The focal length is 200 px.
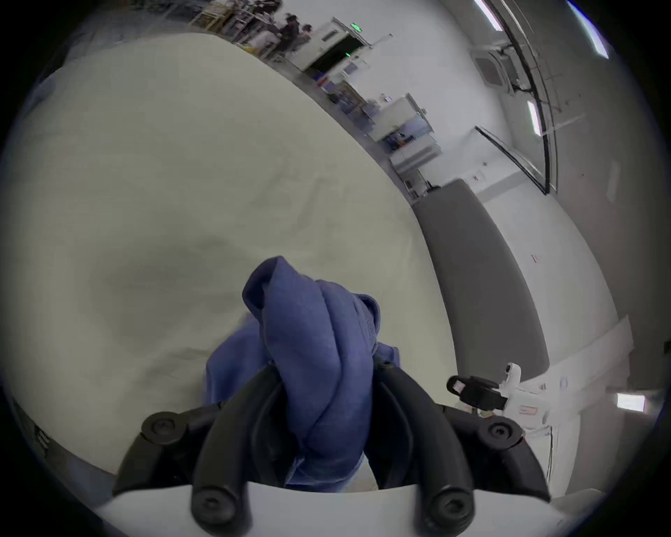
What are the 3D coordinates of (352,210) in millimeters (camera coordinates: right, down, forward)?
(48, -172, 563)

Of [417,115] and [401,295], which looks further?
[417,115]

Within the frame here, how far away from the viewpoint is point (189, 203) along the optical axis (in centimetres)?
20.5

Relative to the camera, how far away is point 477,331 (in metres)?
0.841

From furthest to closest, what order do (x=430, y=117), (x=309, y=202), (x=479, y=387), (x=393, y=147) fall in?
(x=393, y=147), (x=430, y=117), (x=309, y=202), (x=479, y=387)

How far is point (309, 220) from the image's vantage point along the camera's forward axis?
0.387 metres

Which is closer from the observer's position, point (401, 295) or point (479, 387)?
point (479, 387)

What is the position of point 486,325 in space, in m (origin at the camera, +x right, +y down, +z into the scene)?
(0.783, 0.289, 0.813)

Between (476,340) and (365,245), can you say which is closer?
(365,245)

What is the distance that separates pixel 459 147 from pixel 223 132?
29.064 ft

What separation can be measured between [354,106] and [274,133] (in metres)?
6.360

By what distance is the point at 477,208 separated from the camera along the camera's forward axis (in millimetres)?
1068

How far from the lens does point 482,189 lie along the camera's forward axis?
605.2 cm

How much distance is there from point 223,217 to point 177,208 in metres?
0.068

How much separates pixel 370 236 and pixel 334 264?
236 mm

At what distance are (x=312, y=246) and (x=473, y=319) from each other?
984 millimetres

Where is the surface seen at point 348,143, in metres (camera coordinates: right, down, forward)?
(0.073, -0.688, 0.948)

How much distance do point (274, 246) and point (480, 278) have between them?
1.104m

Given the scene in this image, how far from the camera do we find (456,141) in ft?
18.796

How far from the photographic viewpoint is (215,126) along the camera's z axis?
0.280m

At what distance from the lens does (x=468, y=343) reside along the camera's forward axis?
0.852 metres

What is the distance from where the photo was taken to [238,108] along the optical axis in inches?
13.84

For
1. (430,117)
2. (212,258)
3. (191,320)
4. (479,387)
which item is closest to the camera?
(191,320)
